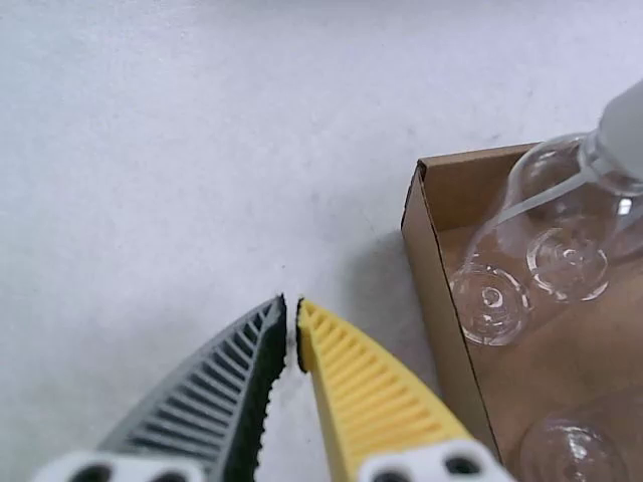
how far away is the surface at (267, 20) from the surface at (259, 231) 6.1 inches.
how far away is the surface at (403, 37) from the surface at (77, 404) 10.3 inches.
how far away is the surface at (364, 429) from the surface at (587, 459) 5.0 inches.
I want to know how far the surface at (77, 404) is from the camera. 7.0 inches.
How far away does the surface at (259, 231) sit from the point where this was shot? 8.5 inches.
